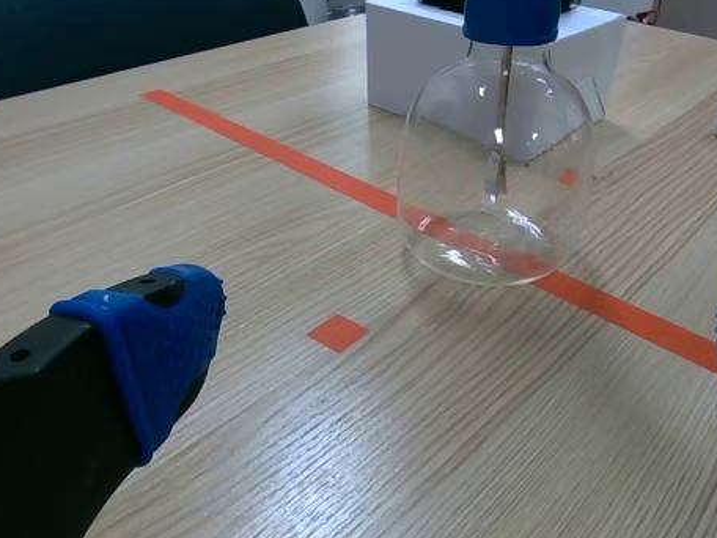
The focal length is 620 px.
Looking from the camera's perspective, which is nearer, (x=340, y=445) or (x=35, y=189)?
(x=340, y=445)

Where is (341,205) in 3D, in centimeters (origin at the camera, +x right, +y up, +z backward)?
(-0.9, 3.7, -37.1)

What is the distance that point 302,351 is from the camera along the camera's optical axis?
10.51 inches

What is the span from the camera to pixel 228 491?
0.210m

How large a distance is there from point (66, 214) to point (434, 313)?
0.222 meters

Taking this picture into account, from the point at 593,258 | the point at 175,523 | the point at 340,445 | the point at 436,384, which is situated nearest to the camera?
the point at 175,523

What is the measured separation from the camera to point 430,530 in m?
0.194

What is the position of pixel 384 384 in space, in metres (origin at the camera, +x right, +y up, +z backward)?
(0.011, -0.047, -0.249)

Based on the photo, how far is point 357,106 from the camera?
0.502m

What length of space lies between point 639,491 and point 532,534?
1.71 inches

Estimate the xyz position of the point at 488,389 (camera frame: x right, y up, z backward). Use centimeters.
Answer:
(5.3, -4.9, -24.5)

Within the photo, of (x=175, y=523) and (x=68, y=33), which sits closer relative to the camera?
(x=175, y=523)

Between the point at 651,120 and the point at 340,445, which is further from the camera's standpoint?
the point at 651,120

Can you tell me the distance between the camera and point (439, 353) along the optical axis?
0.865 feet

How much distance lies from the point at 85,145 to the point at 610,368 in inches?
14.66

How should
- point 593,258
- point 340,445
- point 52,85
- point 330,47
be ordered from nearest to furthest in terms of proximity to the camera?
point 340,445 → point 593,258 → point 52,85 → point 330,47

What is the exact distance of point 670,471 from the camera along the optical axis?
209mm

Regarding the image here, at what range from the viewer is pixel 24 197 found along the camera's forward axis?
15.07 inches

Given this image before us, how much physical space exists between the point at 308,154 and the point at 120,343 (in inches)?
13.97

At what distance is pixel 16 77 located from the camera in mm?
568

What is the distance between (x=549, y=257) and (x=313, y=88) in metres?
0.324

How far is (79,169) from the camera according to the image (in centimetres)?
41.4

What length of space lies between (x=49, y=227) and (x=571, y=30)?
0.336m
